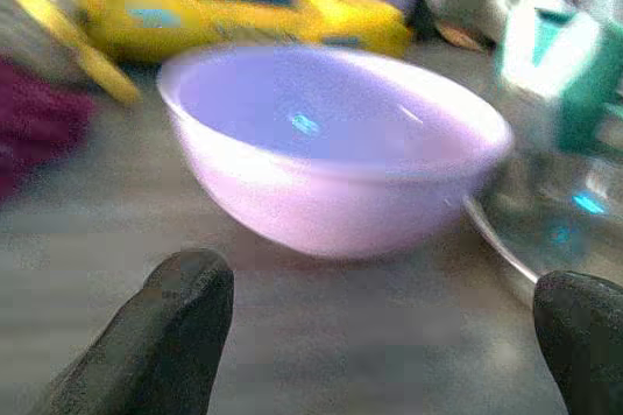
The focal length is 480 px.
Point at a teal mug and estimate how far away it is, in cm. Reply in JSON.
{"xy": [582, 60], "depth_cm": 26.2}
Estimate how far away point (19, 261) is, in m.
0.18
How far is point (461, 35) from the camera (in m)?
0.62
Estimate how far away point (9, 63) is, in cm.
26.4
